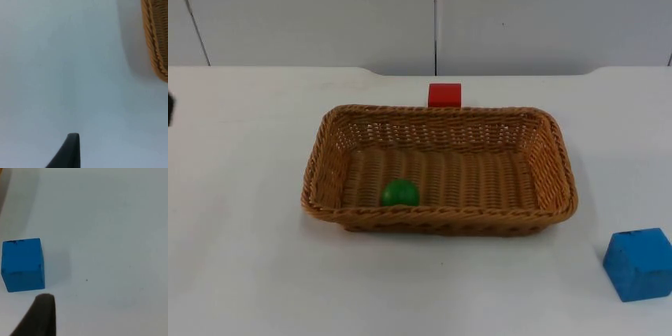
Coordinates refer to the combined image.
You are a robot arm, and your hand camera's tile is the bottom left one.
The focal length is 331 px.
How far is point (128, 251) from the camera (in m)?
0.47
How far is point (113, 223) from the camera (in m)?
0.50
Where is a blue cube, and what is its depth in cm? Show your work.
Pixel: (22, 264)
Edges: (20, 240), (24, 290)
Size in pixels = √((24 - 20)² + (290 - 240)²) = 50 px
True size ≈ 6.5 cm
Depth = focal length × true size / size in pixels = 331 × 6.5 / 50 = 43.0 cm
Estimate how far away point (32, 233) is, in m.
0.50
